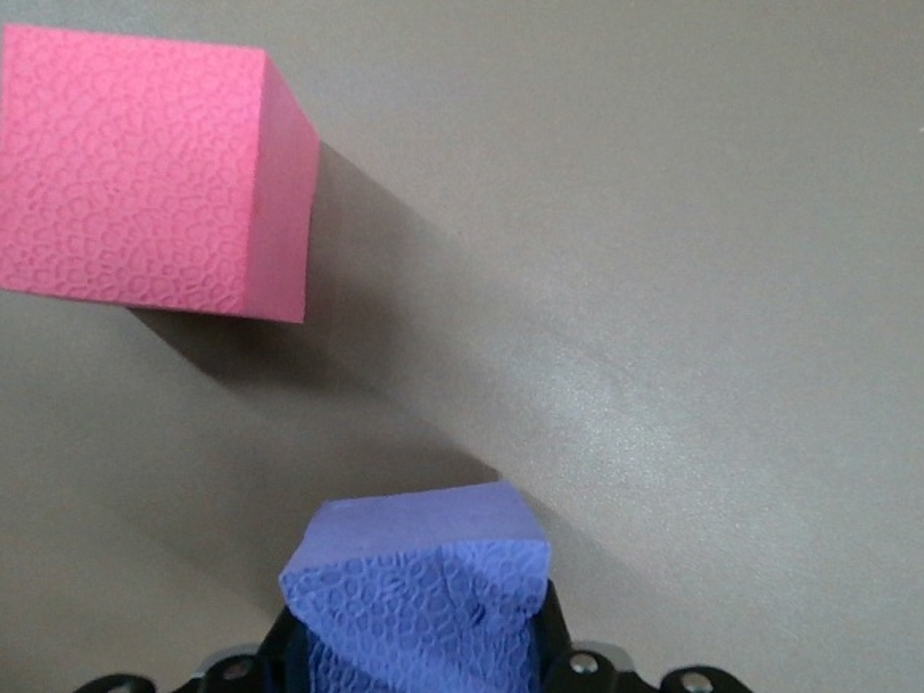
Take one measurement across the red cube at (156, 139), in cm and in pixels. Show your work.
Real size: about 6.0 cm
Opposite edges: (140, 306), (166, 40)
Size in pixels = sqrt((166 - 140)^2 + (306 - 40)^2) = 267 px
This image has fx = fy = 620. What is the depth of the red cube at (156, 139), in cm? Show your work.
Depth = focal length * real size / size in pixels = 620 * 6.0 / 267 = 13.9 cm
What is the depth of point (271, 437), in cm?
19.9
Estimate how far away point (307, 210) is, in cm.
19.1
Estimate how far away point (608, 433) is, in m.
0.200
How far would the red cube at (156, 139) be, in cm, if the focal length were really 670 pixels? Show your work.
Depth = focal length * real size / size in pixels = 670 * 6.0 / 267 = 15.1 cm
